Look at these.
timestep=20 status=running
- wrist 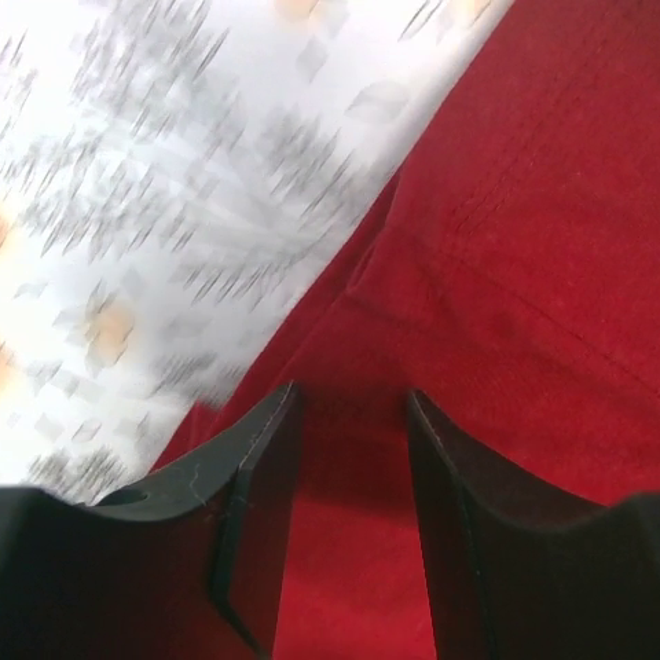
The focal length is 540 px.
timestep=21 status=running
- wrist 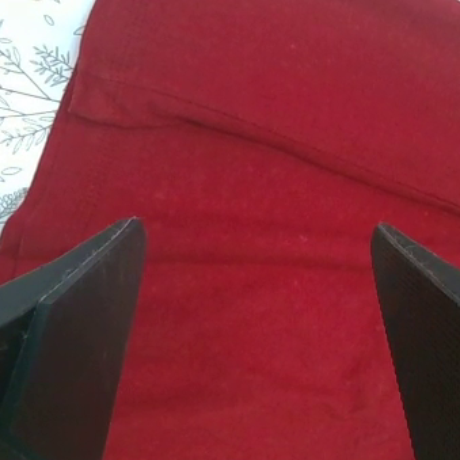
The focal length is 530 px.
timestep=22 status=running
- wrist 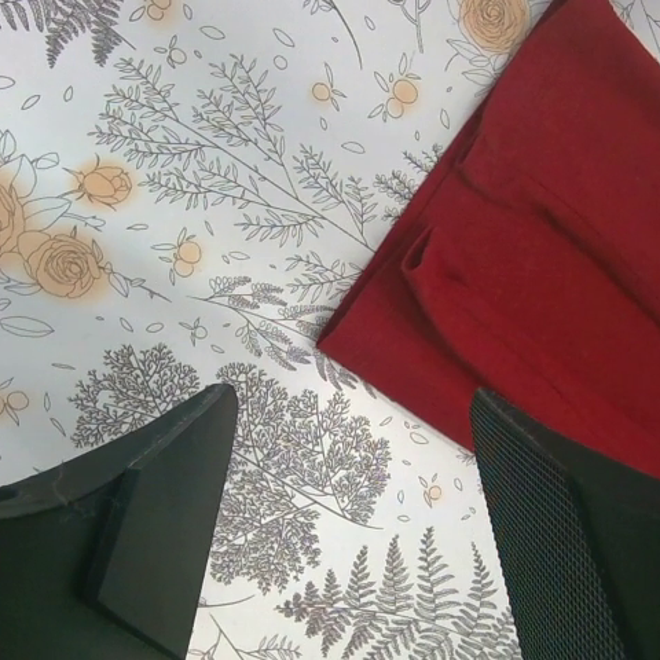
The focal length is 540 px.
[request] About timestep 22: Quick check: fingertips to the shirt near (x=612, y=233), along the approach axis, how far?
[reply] about 146mm
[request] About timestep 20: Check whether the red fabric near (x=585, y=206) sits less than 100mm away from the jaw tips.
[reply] yes
